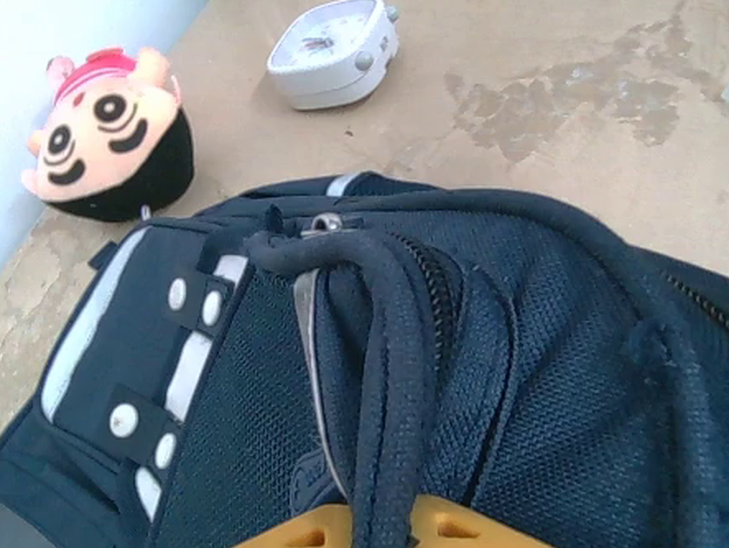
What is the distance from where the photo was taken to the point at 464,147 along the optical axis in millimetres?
443

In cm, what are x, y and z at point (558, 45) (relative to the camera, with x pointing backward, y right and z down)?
(-48.1, 14.5, -17.0)

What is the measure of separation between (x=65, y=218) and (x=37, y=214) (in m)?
0.082

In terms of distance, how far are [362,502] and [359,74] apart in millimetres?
443

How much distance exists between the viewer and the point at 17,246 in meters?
0.529

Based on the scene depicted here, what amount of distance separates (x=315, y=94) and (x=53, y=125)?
0.620 feet

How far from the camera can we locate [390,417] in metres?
0.080

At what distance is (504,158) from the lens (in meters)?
0.426

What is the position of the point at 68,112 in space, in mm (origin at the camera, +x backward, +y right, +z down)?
(-449, -206, -112)

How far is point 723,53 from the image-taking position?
42.6cm

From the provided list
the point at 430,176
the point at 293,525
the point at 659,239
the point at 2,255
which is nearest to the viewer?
the point at 293,525

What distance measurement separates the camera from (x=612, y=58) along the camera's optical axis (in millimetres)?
455

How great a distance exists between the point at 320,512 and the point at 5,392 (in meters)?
0.420

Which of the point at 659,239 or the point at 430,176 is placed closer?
the point at 659,239

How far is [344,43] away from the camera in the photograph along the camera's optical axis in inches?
19.34

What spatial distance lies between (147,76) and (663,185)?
382 millimetres

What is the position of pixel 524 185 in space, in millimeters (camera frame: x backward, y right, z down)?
(-407, 101, -56)

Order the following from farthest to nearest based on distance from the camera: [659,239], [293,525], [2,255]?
[2,255]
[659,239]
[293,525]

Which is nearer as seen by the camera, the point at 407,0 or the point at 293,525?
the point at 293,525

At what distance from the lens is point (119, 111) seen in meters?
0.440

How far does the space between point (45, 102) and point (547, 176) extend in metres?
0.456

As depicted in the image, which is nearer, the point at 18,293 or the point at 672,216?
the point at 672,216

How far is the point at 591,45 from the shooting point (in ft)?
1.543
